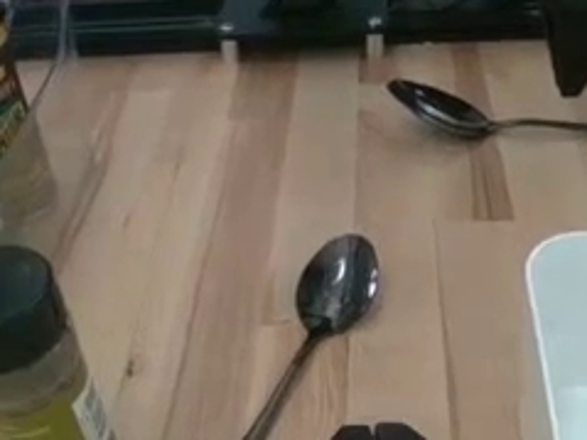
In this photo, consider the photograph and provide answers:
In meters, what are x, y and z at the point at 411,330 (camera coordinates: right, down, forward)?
(0.057, 0.053, 0.378)

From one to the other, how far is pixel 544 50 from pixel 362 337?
1.047 feet

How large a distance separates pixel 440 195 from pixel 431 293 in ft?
0.275

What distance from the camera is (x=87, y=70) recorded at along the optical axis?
0.628 metres

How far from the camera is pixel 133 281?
0.422 metres

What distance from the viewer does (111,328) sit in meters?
0.395

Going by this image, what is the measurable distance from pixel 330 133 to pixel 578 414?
0.260m

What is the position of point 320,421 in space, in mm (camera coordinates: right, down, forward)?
(12, 87, 338)

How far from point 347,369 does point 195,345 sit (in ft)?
0.247

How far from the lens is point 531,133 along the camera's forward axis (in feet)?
1.665

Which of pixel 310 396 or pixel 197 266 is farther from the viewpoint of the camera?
pixel 197 266

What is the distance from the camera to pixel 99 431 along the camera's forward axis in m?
0.305

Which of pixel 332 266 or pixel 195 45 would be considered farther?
pixel 195 45

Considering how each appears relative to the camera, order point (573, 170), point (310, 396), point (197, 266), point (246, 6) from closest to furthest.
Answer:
1. point (310, 396)
2. point (197, 266)
3. point (573, 170)
4. point (246, 6)

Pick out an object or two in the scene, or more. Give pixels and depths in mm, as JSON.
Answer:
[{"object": "dark metal spoon", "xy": [448, 109], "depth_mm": 514}]

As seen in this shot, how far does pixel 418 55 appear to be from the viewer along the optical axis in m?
0.604

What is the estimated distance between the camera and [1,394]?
0.272 meters

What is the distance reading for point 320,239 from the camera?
1.439 feet
